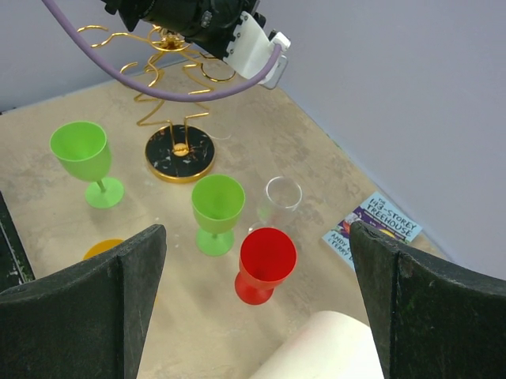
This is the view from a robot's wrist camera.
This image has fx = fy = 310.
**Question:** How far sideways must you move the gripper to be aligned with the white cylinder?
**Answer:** 8.5 cm right

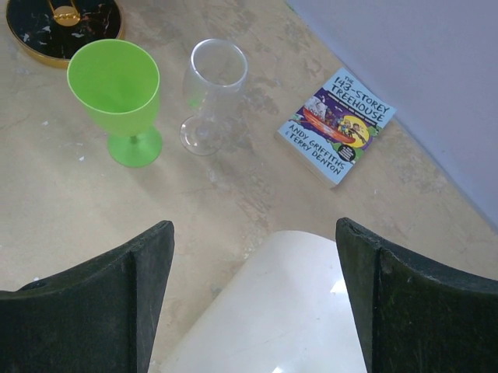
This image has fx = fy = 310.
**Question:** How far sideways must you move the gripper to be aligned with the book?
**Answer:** 13.2 cm right

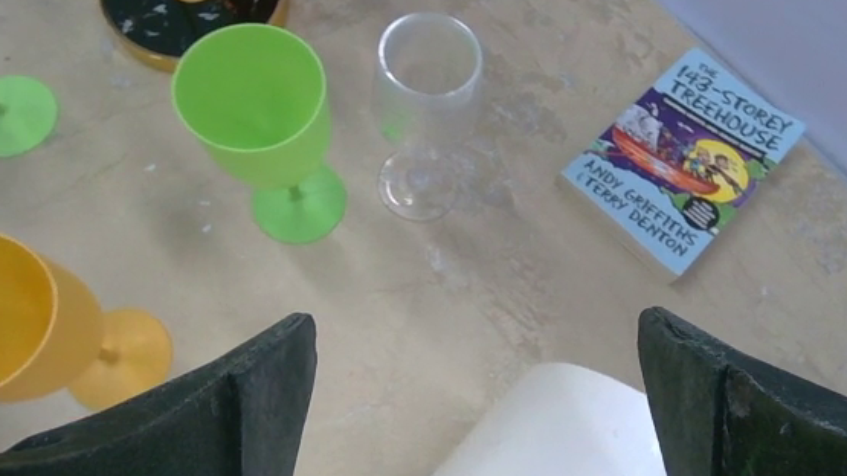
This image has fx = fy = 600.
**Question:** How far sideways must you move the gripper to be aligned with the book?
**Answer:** 17.3 cm right

